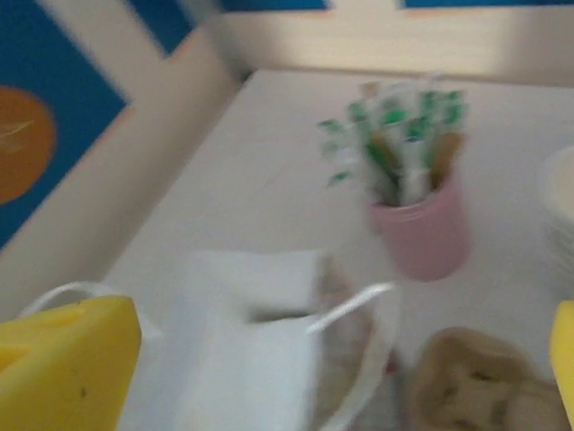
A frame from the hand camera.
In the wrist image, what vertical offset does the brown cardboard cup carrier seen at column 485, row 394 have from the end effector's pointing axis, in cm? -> 32.5 cm down
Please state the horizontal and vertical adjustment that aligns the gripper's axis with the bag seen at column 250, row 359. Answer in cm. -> 5.6 cm to the left, 17.0 cm down
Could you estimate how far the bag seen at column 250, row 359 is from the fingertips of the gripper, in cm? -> 22.2 cm
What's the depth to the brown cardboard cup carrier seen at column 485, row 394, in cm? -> 43.7 cm
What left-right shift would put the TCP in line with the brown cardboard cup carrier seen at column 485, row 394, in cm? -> 13.3 cm to the right
